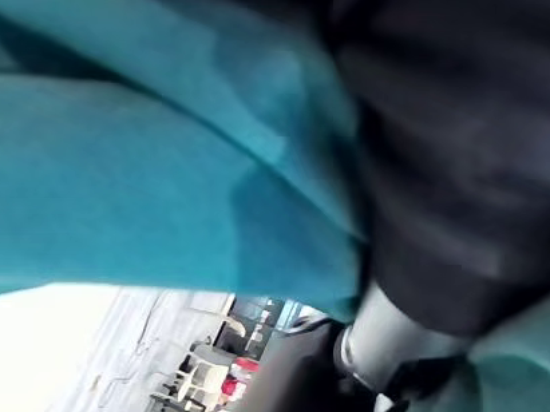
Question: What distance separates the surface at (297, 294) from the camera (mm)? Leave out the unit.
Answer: 64

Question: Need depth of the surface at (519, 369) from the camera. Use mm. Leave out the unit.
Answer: 47

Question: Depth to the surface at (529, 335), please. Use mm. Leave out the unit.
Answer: 48

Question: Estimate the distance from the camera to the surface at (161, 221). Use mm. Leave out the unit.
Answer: 57

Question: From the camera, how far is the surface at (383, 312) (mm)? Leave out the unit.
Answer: 60

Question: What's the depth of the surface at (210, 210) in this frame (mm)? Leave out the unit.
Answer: 59

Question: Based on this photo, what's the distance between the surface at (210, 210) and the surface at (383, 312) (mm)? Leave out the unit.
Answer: 30

